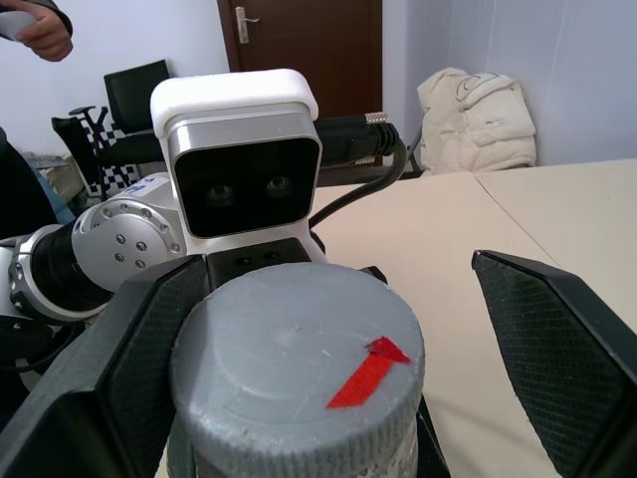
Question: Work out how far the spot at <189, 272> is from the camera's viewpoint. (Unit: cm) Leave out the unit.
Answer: 8.2

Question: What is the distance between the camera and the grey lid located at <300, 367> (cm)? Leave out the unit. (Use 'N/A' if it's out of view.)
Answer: 6.9

